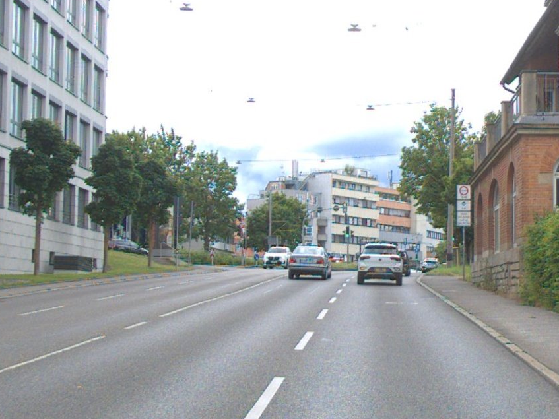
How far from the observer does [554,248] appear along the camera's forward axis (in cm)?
2288

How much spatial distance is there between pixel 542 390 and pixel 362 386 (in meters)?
1.91

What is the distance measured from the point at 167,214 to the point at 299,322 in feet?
151

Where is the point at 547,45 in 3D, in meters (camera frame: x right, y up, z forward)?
(9.69, 5.67, 37.97)

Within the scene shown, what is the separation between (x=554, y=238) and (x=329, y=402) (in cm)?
1416

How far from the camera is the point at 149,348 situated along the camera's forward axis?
49.0 feet

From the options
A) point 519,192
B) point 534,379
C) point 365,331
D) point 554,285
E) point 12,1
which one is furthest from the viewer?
point 12,1

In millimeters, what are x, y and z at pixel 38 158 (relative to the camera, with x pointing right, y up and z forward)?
(-9493, 1946, 43789)

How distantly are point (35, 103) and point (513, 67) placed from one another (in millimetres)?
23913

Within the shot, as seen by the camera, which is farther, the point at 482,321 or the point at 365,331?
the point at 482,321

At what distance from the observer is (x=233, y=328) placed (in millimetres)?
18555

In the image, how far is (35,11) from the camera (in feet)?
168

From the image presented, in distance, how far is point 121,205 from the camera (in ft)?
180

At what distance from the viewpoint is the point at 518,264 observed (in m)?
28.2

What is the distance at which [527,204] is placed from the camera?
28.0m

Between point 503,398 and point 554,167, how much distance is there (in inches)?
729

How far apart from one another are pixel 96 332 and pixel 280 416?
9.00m

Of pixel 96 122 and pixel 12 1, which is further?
pixel 96 122

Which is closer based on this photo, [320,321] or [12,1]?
[320,321]

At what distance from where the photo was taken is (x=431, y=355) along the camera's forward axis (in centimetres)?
1423

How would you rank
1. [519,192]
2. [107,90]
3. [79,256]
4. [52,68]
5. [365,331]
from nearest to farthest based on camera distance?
1. [365,331]
2. [519,192]
3. [52,68]
4. [79,256]
5. [107,90]

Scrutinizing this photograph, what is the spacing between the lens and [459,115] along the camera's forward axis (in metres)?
77.9

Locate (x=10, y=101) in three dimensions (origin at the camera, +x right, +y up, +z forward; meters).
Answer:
(-11.54, 4.46, 47.97)
